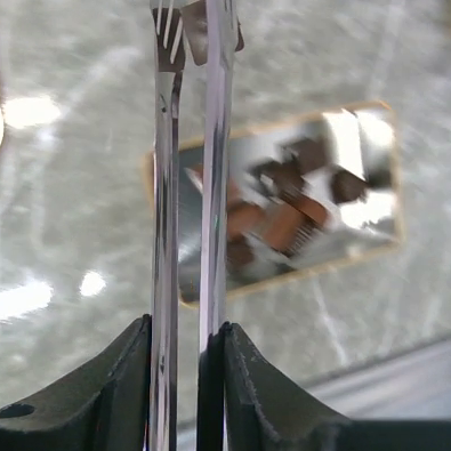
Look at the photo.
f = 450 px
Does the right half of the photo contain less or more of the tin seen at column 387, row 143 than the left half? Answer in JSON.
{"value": "more"}
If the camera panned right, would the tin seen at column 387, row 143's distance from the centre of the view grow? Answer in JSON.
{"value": "no"}
